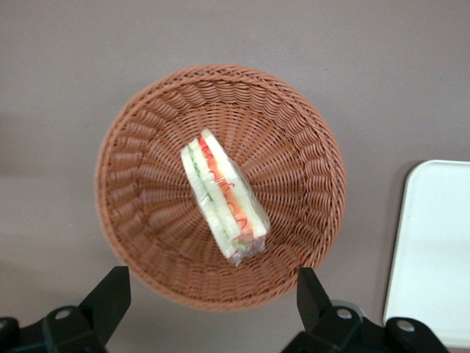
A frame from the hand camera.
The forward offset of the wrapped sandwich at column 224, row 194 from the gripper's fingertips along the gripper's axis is 128 millimetres.
